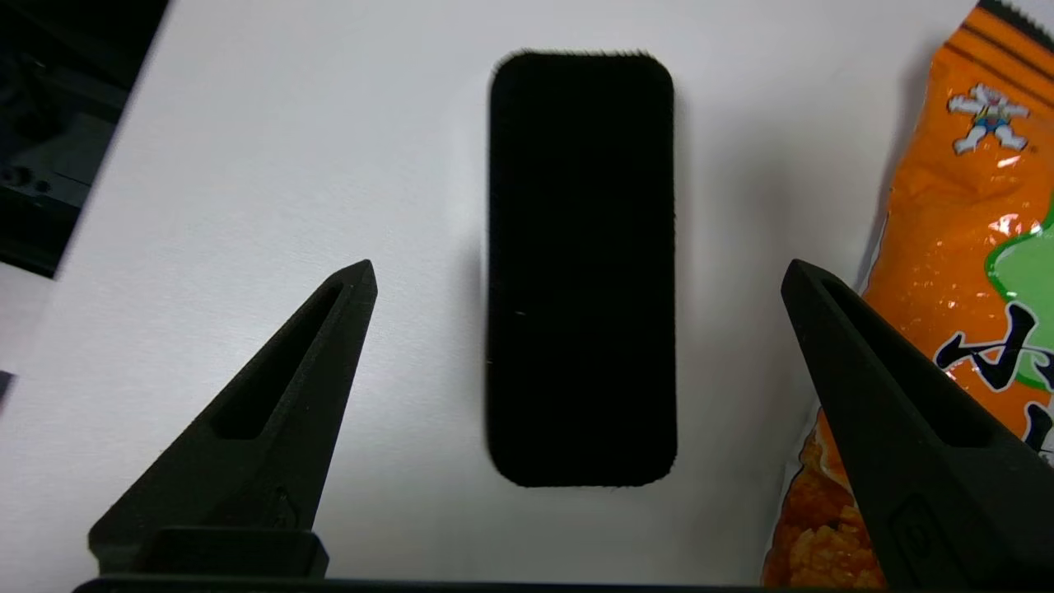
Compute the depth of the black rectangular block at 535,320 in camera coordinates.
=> Around 6.8in
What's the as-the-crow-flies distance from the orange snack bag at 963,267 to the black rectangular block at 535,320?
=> Around 5.1in
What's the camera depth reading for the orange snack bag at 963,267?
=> Around 6.2in
